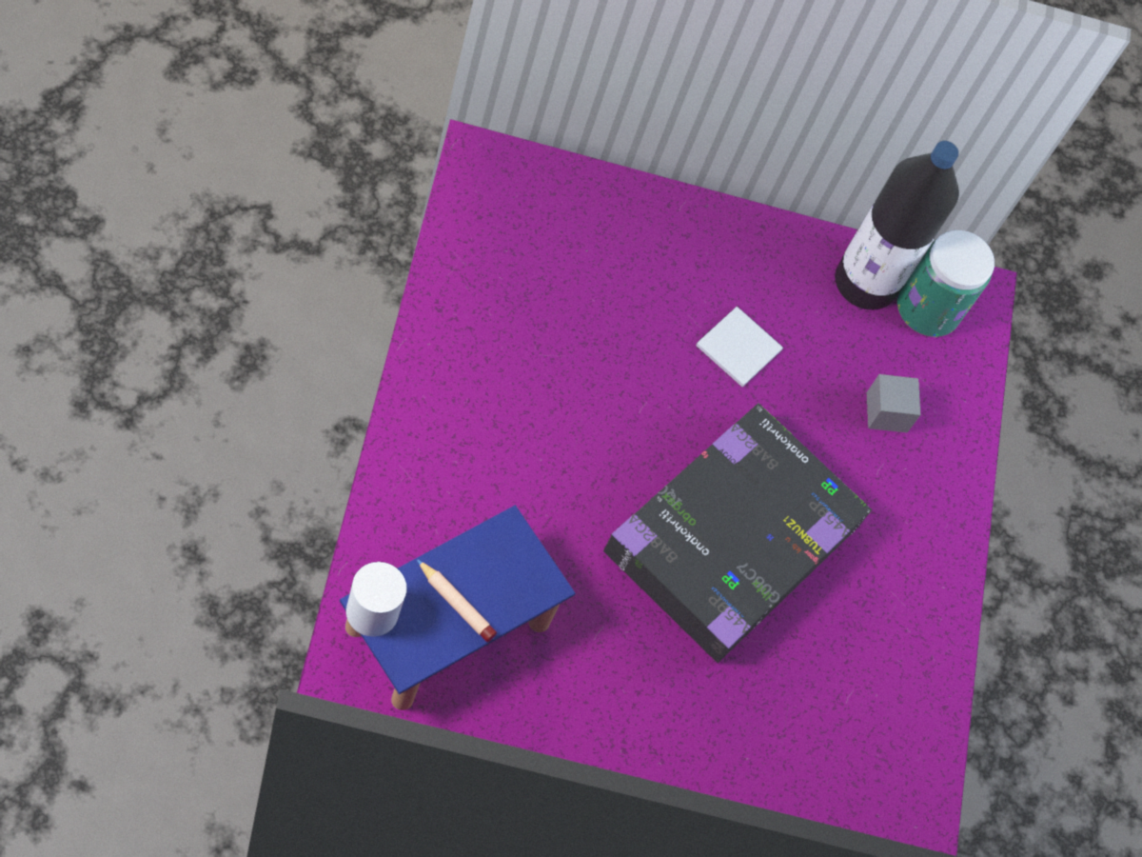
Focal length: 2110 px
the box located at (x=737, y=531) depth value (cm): 254
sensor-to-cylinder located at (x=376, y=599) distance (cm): 229
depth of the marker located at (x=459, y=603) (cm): 237
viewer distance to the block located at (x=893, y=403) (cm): 266
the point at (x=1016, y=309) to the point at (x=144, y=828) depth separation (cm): 73
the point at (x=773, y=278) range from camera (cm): 278
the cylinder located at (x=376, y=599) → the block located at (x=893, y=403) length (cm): 75
